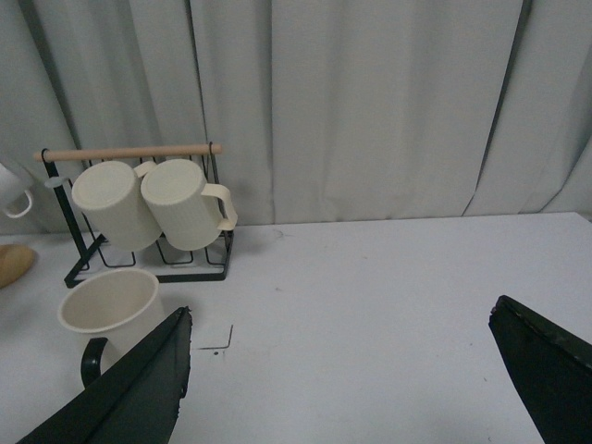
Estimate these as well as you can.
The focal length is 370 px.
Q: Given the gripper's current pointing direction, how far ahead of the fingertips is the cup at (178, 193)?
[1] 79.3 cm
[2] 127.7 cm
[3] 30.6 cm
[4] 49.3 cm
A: [3]
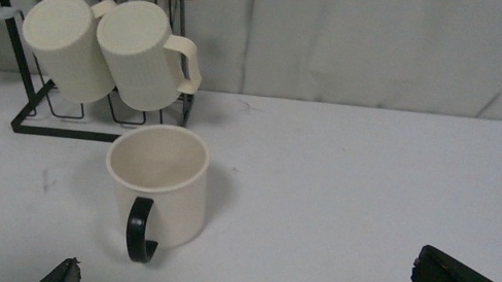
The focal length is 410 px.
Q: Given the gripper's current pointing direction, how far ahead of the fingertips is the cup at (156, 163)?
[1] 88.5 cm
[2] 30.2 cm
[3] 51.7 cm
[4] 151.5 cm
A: [2]
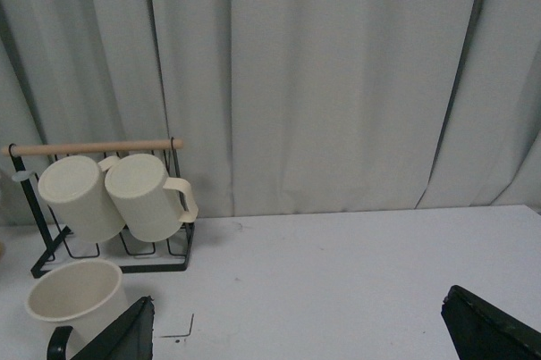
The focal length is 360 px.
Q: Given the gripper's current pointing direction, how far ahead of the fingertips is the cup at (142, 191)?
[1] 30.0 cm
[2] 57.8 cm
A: [1]
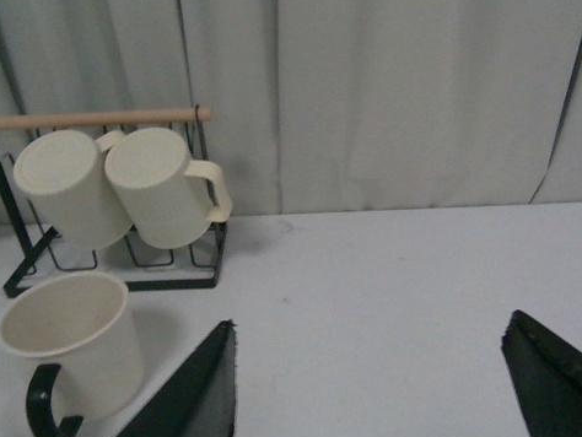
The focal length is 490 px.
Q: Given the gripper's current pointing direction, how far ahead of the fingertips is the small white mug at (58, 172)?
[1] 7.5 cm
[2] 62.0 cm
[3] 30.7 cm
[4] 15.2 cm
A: [3]
